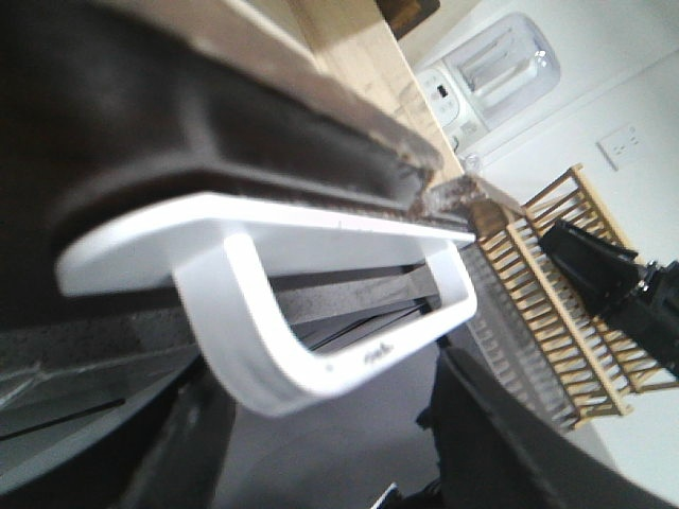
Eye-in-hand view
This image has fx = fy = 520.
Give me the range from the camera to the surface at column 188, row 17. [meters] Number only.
0.050
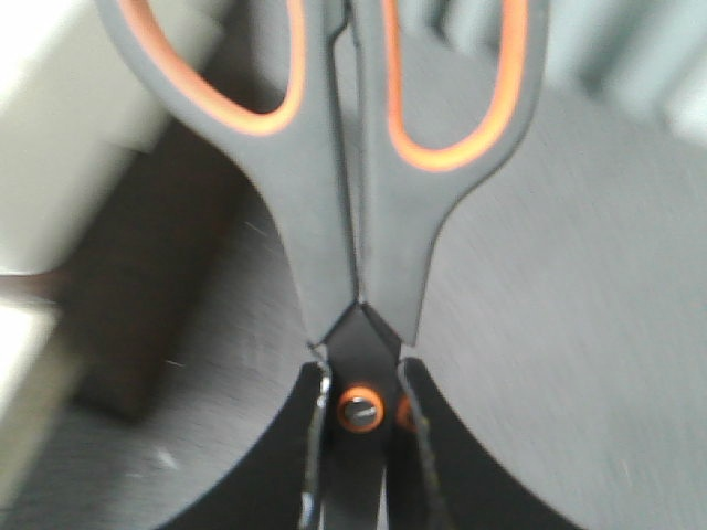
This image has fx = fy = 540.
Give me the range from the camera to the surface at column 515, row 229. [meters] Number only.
0.526
